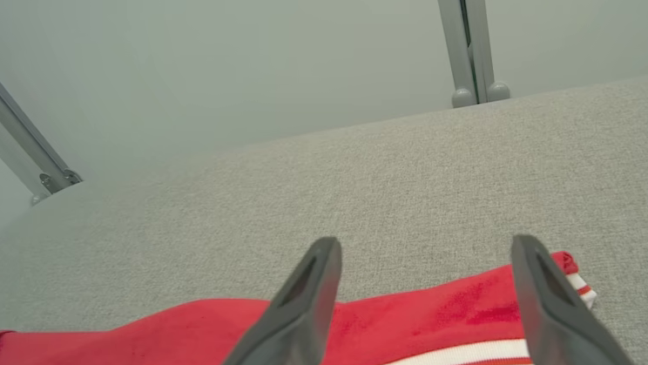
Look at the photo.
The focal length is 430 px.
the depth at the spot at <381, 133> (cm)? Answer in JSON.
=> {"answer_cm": 45.7}
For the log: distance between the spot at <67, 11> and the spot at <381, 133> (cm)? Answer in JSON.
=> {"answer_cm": 79.0}
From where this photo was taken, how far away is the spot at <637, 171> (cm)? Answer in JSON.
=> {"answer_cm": 26.1}
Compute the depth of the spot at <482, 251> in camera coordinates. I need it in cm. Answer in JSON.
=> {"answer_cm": 25.4}
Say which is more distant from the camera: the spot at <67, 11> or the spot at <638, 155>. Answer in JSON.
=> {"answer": "spot at <67, 11>"}
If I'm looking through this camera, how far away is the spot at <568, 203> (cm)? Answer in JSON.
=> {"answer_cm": 25.9}
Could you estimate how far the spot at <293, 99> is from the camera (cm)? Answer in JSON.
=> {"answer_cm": 91.9}
